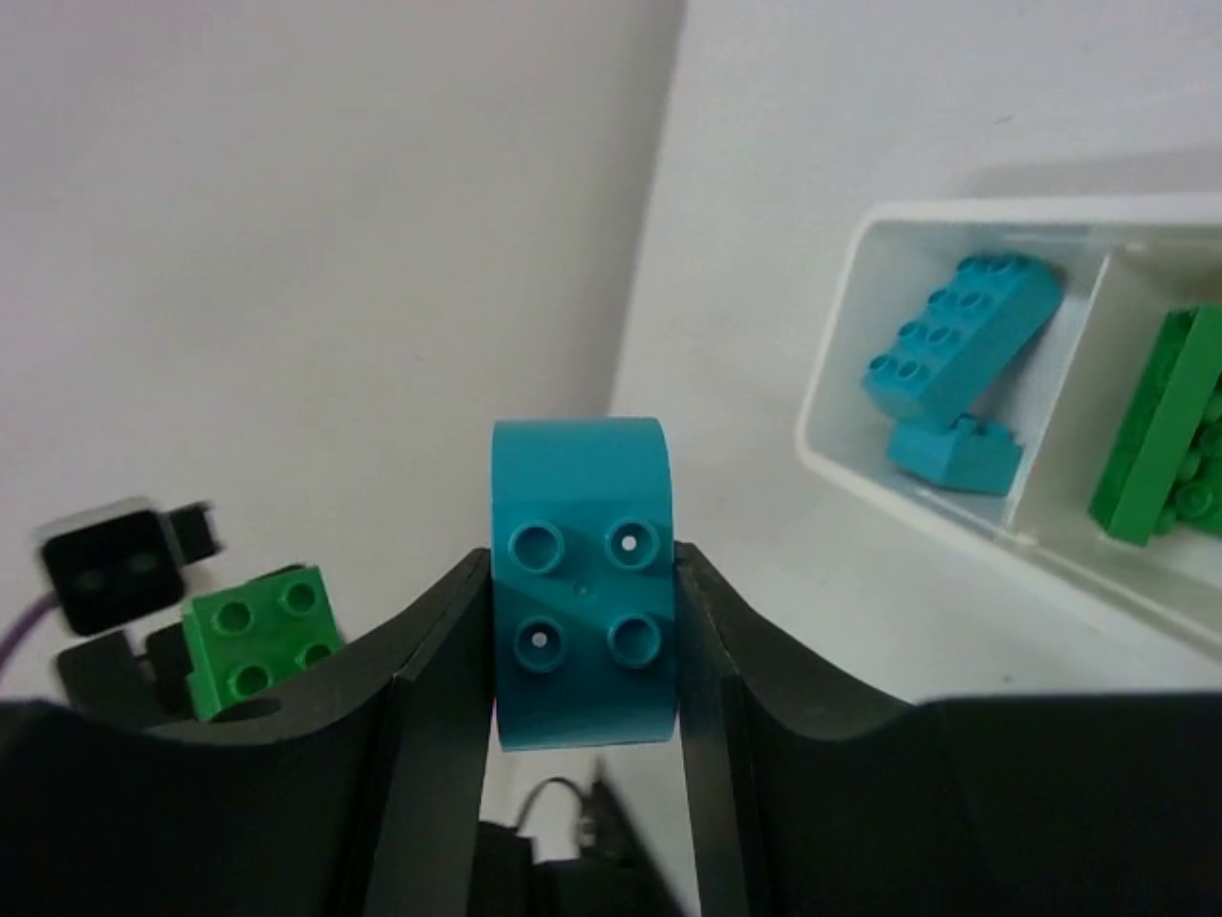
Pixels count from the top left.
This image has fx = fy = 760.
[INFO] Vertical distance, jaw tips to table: 17.8cm
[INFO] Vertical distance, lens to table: 22.7cm
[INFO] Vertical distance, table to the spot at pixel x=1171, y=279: 2.5cm
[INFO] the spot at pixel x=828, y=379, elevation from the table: 5.9cm
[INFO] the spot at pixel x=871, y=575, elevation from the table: 0.0cm
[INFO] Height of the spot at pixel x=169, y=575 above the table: 28.0cm
